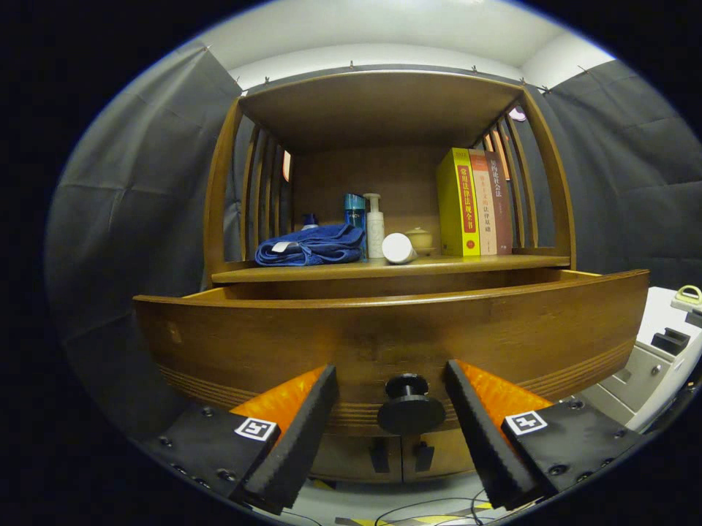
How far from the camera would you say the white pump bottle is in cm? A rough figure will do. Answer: 61
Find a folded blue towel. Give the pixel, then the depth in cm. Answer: x=310, y=246, 41 cm
